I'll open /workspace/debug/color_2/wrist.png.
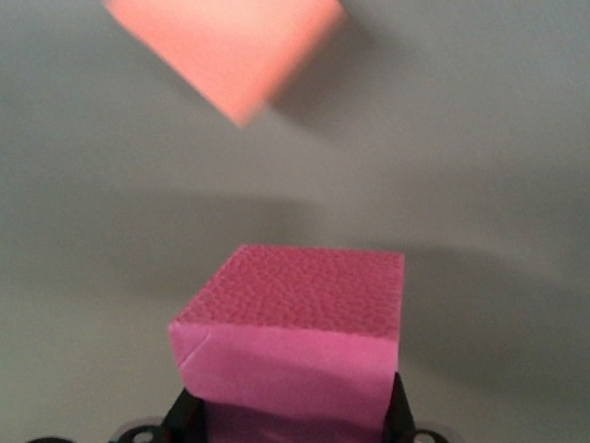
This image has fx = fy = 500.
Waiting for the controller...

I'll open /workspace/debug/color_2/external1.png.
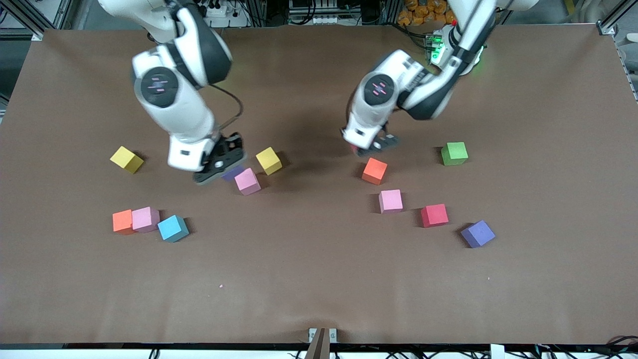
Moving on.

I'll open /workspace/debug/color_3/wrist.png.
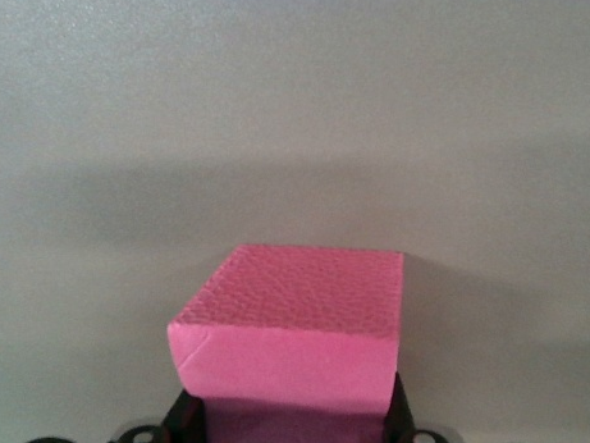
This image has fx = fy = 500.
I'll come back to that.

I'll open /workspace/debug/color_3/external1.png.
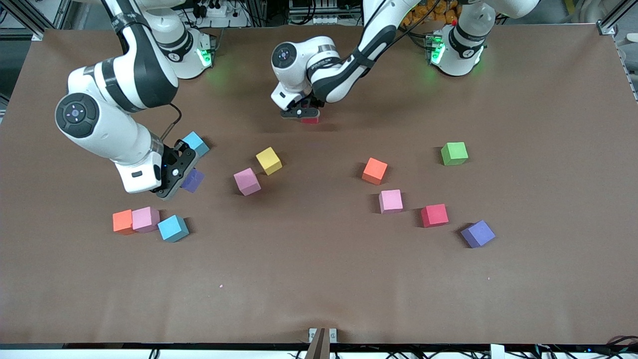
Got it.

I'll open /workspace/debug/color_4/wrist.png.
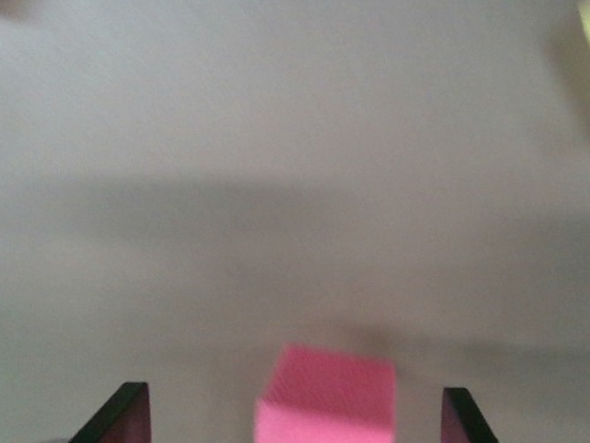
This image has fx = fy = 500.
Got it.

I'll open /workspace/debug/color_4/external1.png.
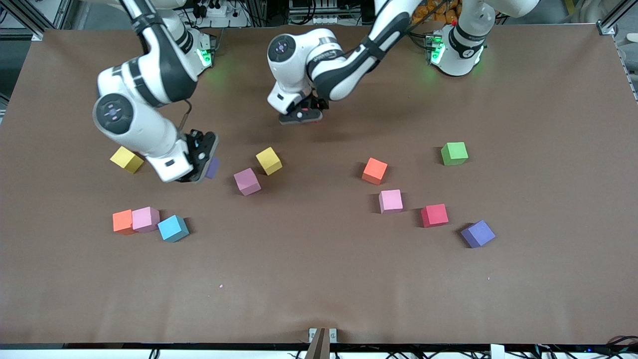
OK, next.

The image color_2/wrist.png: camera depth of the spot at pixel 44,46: 25.3 centimeters
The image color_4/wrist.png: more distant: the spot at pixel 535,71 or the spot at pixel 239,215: the spot at pixel 239,215
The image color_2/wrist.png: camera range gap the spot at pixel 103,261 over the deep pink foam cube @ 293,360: 16.8 centimeters
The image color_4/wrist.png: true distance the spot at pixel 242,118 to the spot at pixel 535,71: 13.8 centimeters
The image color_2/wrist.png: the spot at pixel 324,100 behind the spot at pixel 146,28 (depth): 5.8 centimeters
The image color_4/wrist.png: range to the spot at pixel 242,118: 24.6 centimeters
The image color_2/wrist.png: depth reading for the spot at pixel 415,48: 23.0 centimeters
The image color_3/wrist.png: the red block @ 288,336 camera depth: 12.1 centimeters
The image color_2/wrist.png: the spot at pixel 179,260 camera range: 28.4 centimeters
